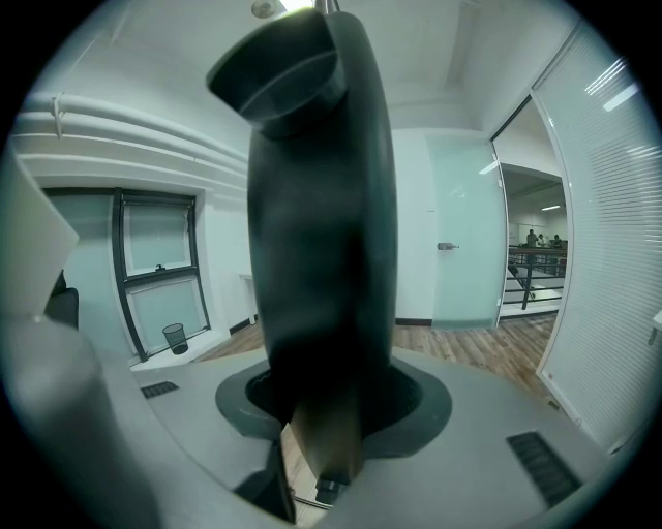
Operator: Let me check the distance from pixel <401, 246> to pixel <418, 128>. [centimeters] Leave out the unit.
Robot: 153.9
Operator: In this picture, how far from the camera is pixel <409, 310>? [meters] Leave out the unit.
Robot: 1.798
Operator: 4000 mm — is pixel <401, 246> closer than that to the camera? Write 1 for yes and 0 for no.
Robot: 1
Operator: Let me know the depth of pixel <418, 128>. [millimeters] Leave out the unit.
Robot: 1427
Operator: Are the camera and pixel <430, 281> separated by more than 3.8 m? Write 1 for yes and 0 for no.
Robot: 0
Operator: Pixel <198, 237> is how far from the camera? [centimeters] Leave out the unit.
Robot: 152.6
